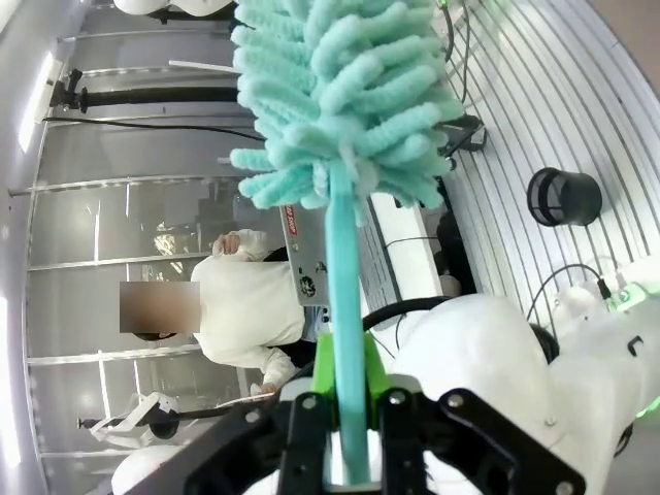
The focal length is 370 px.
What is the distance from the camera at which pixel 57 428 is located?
1.61 m

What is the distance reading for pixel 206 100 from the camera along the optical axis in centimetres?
38.1

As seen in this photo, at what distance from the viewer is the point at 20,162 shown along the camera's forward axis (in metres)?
1.90

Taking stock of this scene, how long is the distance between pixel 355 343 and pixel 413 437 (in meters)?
0.04

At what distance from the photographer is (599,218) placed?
446 millimetres

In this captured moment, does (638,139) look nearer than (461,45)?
Yes

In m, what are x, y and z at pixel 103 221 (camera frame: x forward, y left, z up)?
(2.214, 1.554, 0.231)

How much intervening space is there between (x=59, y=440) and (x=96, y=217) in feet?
4.92

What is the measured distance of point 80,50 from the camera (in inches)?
102.96

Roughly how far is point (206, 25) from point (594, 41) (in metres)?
3.94

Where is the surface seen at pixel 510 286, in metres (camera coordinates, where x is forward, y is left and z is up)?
(0.628, -0.334, -0.058)

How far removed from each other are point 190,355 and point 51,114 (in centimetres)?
202.7

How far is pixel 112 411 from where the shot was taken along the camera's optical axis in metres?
1.80

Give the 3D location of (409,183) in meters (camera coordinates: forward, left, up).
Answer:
(0.140, -0.031, 0.028)

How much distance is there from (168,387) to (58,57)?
305.3cm

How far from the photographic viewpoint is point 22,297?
175.8cm

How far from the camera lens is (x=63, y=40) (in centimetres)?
244.7

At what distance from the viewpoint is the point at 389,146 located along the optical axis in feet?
0.42

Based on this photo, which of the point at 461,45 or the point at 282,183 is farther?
the point at 461,45

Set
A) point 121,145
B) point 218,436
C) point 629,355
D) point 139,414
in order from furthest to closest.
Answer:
point 121,145, point 139,414, point 629,355, point 218,436

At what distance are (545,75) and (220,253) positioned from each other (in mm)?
1220

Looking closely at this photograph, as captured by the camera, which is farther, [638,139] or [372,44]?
[638,139]

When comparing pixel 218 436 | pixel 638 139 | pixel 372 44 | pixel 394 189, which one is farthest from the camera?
pixel 638 139
